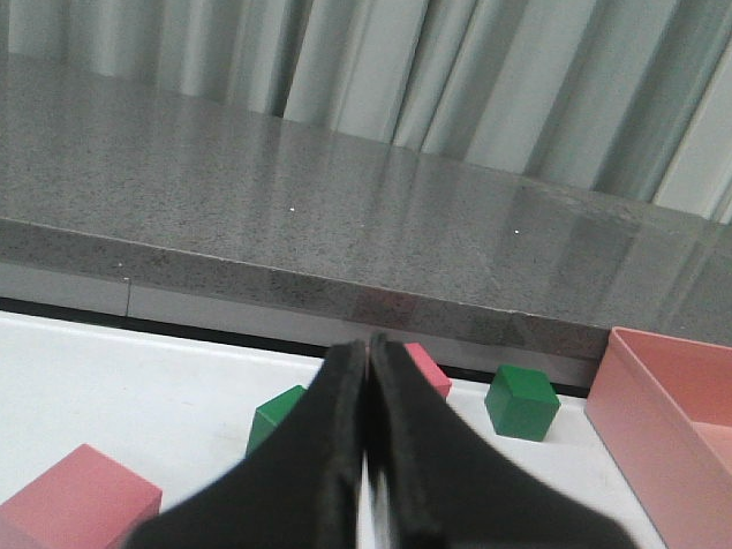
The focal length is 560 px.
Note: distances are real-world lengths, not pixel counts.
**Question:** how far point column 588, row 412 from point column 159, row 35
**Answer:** 0.963 meters.

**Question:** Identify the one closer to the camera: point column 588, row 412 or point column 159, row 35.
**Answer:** Point column 588, row 412.

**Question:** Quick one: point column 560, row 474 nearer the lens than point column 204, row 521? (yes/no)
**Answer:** No.

